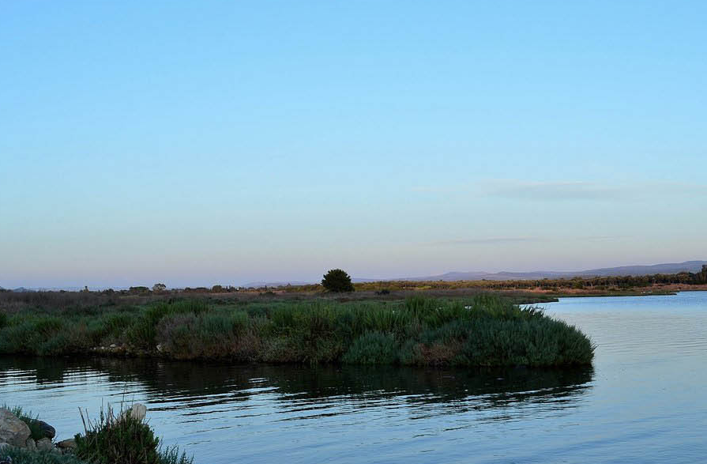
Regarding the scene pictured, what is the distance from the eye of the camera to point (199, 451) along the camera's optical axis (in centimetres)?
1345

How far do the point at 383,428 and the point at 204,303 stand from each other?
73.7ft

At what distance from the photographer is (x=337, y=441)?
1387cm

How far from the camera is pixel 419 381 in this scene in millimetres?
21654

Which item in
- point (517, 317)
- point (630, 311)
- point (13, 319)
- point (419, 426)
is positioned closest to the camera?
point (419, 426)

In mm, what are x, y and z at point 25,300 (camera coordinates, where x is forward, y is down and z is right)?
(58159, 4967, -23410)

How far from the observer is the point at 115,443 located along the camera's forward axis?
9.67 metres

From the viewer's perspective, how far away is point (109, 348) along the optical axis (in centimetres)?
3263

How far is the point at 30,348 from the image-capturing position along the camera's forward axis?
34.2 meters

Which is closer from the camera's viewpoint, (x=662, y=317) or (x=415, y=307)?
(x=415, y=307)

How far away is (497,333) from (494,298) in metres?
3.93

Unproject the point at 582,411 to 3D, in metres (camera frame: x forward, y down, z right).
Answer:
(15.92, 3.65, 4.66)

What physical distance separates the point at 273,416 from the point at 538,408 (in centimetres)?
558

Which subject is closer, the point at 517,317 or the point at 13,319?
the point at 517,317

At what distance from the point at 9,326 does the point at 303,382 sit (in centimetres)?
2031

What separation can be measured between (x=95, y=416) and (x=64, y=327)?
19699mm

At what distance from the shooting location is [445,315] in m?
26.5

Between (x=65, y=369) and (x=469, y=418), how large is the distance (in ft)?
57.4

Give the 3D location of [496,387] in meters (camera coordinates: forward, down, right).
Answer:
(19.83, 3.92, 3.60)

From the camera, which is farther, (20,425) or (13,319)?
(13,319)

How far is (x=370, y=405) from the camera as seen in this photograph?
17.7 m

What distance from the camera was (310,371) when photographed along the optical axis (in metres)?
24.9

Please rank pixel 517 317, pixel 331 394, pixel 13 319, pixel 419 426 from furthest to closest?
pixel 13 319
pixel 517 317
pixel 331 394
pixel 419 426
